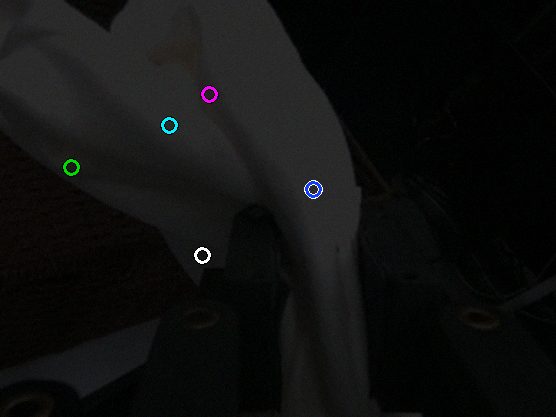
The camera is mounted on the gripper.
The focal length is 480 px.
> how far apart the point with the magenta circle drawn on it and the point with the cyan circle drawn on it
1.0 centimeters
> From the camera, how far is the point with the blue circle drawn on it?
9.5 centimeters
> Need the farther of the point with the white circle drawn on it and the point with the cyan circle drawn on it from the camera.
The point with the white circle drawn on it
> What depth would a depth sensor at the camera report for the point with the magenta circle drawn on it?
9.5 centimeters
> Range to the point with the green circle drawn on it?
10.6 centimeters
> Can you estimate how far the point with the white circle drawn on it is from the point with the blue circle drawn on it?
4.6 centimeters
